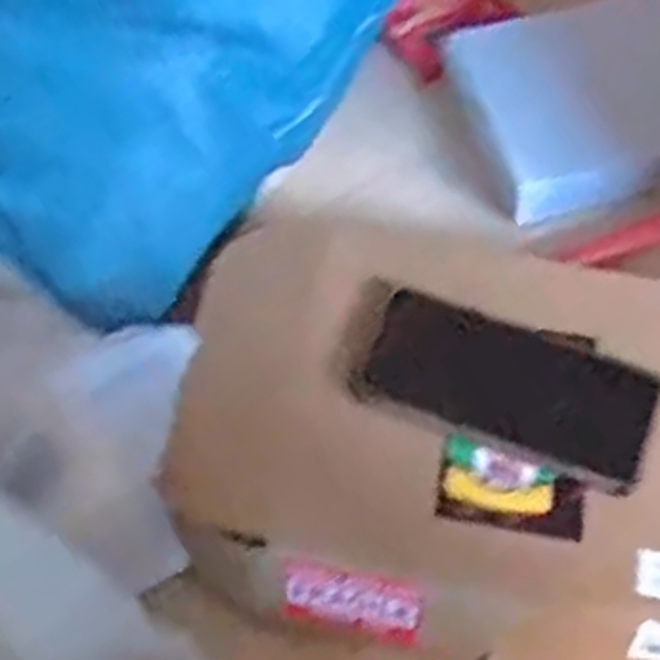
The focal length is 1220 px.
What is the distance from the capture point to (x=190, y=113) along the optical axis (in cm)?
73.0

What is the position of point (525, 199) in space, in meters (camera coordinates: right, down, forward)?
(0.131, -0.087, 0.826)

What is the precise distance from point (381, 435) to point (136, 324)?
0.505ft

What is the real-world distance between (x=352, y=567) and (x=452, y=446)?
0.085 m

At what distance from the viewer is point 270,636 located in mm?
669

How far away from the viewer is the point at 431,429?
668 mm

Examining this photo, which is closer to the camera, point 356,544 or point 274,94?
point 356,544

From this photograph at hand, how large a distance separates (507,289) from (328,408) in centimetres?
12.7

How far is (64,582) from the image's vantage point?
552 millimetres

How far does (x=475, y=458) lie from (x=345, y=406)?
7.6 cm

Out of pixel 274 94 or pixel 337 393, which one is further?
pixel 274 94

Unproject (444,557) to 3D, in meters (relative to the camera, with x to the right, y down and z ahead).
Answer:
(0.062, 0.123, 0.655)

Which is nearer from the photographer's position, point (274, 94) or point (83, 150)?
point (83, 150)

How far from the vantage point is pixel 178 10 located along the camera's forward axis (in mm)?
727

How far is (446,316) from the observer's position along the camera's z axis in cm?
68.4

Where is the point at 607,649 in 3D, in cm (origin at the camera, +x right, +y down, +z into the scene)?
(14.9, 17.2, 65.1)

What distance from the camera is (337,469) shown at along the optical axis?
66.0 cm

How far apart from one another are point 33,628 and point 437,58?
0.539 meters

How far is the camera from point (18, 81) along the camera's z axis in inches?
26.45

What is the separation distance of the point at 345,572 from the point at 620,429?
0.170m

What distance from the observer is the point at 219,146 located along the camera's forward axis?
0.742 metres
